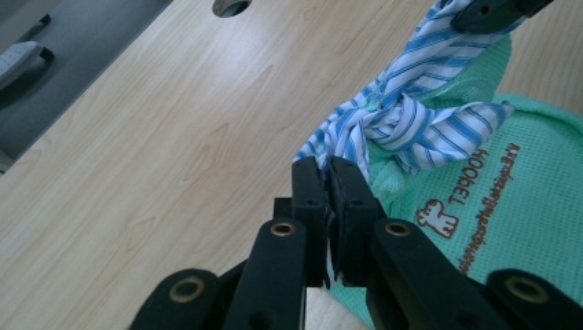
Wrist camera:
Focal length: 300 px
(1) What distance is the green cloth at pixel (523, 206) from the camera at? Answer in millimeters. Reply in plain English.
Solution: From the viewpoint of this photo, the green cloth at pixel (523, 206) is 180 mm away.
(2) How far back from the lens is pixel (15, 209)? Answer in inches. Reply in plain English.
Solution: In camera coordinates, pixel (15, 209) has a depth of 10.9 in.
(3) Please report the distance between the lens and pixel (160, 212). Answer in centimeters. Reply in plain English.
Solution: The z-distance from the camera to pixel (160, 212) is 24.0 cm.
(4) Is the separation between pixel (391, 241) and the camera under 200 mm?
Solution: Yes
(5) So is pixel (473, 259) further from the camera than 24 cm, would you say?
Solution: No
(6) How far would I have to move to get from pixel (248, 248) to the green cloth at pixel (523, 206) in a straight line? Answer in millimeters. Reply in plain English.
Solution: A string stretched from pixel (248, 248) to the green cloth at pixel (523, 206) would measure 178 mm.
